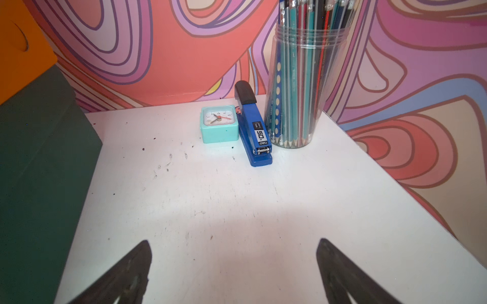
Would the pen cup @ 307,51 go between two walls 13 cm apart?
A) No
B) Yes
B
Do you know how wide the small teal square clock @ 219,122 is?
A) 6 cm
B) 20 cm
C) 35 cm
D) 11 cm
A
how big is the pen cup @ 307,51 lengthwise
A) 5 cm
B) 3 cm
C) 9 cm
D) 15 cm
D
Could you figure out which of the small teal square clock @ 219,122 and the pen cup @ 307,51 is farther away?
A) the small teal square clock
B) the pen cup
A
Find the real distance, not the image one, between the blue stapler @ 254,135 and the pen cup @ 307,51.
A) 5 cm
B) 11 cm
C) 25 cm
D) 2 cm
B
What depth does the camera see the blue stapler @ 254,135 at?
A) 16 cm
B) 25 cm
C) 10 cm
D) 6 cm
B
